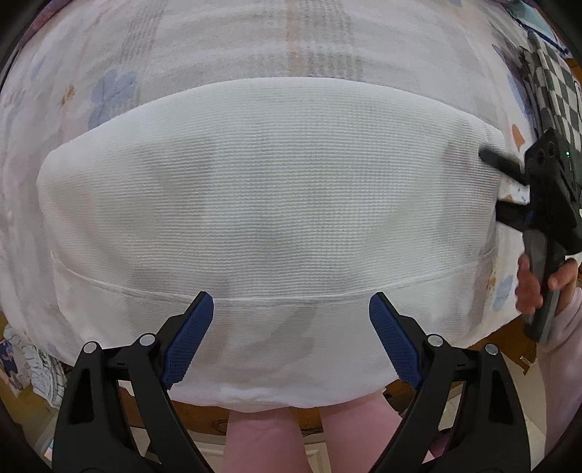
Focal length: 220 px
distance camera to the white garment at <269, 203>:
14.1 cm
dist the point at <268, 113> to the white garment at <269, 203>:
6.1 cm
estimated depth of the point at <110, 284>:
14.1 cm
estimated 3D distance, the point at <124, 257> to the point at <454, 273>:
28.8 cm
